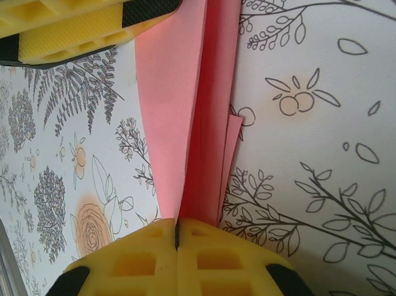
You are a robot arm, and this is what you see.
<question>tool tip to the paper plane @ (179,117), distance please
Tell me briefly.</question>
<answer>Something like 3.8 cm.</answer>
